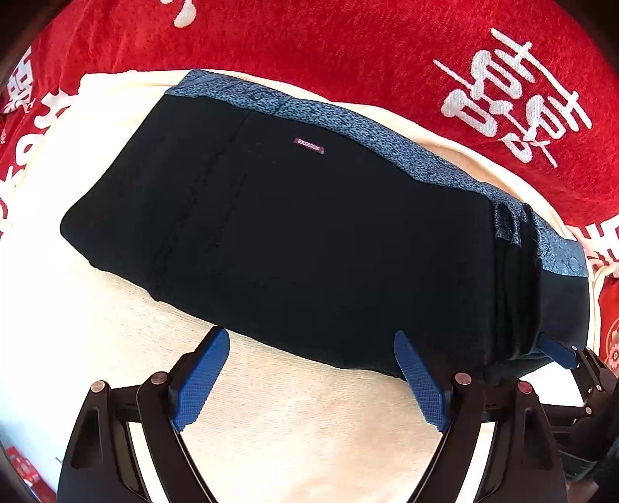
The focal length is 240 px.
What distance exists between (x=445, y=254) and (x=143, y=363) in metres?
0.242

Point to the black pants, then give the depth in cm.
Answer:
[289, 231], 14.6 cm

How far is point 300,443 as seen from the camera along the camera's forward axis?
0.454ft

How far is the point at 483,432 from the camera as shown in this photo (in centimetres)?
14.6

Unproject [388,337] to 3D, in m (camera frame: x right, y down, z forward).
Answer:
(0.051, 0.049, 0.148)

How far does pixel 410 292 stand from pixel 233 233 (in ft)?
0.405

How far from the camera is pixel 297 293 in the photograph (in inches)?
5.60

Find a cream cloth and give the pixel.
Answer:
(309,425)

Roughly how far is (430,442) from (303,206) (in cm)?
22.0

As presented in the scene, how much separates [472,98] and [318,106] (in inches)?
6.50

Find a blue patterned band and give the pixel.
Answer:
(367, 131)

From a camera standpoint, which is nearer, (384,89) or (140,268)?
(140,268)

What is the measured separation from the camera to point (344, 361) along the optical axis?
5.54 inches

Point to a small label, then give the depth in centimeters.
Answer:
(309, 146), 15.6 centimeters

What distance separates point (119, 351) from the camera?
5.01 inches

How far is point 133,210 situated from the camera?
125 mm

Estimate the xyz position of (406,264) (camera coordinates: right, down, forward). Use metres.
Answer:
(0.067, 0.001, 0.160)

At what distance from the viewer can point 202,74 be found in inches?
5.74

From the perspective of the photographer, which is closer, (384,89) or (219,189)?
(219,189)

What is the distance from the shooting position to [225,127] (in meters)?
0.145
